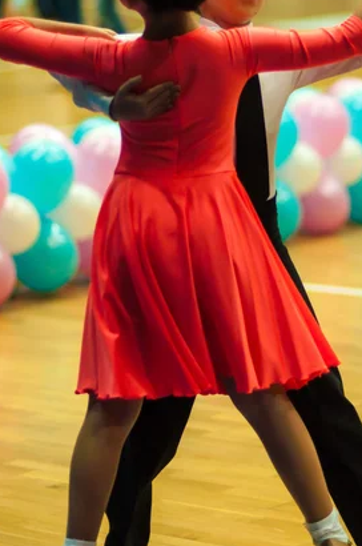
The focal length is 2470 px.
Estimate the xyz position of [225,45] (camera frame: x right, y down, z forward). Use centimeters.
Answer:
(7, -37, 406)

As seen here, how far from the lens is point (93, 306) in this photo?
417cm

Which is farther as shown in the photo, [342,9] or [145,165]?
[342,9]

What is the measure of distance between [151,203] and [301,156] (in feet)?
17.7

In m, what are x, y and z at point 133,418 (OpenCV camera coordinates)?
(-0.08, 0.25, 4.20)

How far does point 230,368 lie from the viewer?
13.6 ft

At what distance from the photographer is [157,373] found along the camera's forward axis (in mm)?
4112

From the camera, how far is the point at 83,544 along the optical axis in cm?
421

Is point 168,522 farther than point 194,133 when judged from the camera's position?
Yes

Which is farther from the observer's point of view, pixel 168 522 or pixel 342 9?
pixel 342 9

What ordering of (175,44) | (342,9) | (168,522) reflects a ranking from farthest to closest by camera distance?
(342,9) > (168,522) > (175,44)

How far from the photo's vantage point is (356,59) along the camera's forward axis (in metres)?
4.41

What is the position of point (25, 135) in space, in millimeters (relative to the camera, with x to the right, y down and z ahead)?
(-569, -506, 9079)

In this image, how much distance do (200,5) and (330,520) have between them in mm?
931

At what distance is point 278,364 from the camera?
4.15 m

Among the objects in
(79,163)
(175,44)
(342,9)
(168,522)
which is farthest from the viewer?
(342,9)

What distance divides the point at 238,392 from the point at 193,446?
77.6 inches

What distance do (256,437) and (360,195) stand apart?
3.96 m

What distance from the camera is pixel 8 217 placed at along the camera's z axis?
827 centimetres

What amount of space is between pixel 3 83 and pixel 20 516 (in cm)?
1111

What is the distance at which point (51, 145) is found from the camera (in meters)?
8.61

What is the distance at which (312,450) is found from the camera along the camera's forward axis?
169 inches

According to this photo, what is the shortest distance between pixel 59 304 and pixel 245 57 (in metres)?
4.48
